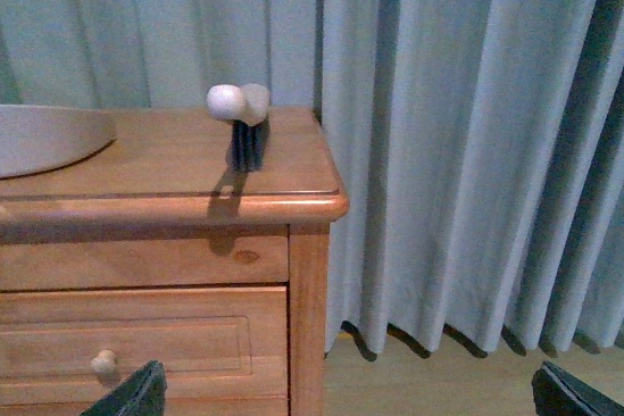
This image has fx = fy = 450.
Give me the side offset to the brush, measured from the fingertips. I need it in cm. 7 centimetres to the left
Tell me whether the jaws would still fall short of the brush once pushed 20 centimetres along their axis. Yes
